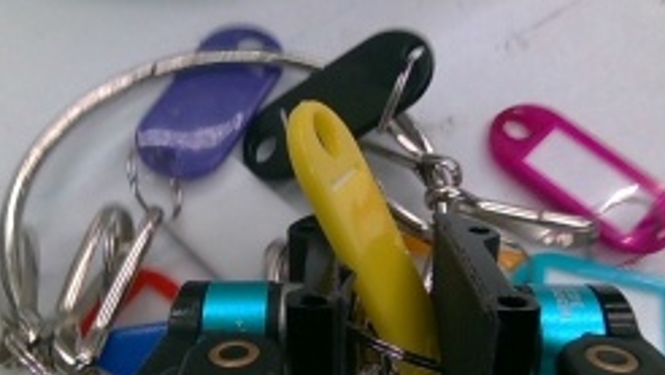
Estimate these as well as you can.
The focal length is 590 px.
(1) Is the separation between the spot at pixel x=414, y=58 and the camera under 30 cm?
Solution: Yes
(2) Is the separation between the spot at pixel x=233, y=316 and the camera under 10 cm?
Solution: Yes
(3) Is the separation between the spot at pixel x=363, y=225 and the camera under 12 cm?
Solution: Yes
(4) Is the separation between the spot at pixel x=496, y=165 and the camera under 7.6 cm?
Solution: No
